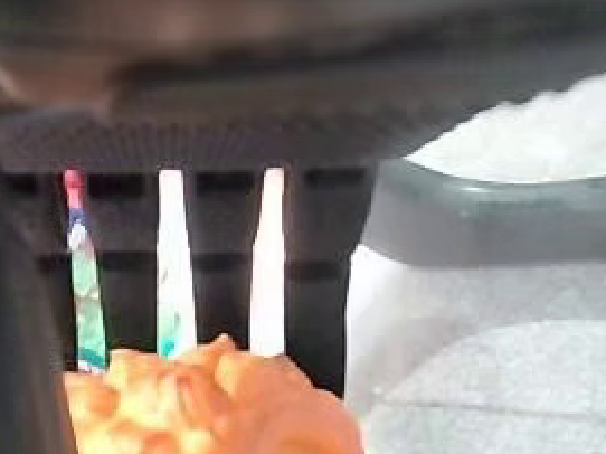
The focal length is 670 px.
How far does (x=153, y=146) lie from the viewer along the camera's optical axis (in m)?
0.08

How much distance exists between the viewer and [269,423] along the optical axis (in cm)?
9.9

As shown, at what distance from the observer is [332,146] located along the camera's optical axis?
80 millimetres

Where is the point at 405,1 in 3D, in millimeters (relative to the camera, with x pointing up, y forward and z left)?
(14, 51, -6)

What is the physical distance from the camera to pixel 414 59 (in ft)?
0.18

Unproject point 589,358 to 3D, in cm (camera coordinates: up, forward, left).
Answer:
(-11.6, 62.7, -23.6)

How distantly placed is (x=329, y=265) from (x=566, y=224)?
1.970 feet

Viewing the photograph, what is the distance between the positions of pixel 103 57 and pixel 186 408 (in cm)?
6.2

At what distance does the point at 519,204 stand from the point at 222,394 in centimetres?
65.3

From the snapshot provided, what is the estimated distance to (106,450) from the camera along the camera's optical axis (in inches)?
3.71

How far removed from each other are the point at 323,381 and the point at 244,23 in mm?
109

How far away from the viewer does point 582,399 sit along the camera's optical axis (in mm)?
610

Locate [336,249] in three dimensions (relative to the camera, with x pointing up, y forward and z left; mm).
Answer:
(-5, 141, -6)

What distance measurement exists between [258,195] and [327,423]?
1.97 inches

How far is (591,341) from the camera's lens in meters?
0.64

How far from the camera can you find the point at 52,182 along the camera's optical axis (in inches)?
3.78

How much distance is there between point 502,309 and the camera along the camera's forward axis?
724 mm
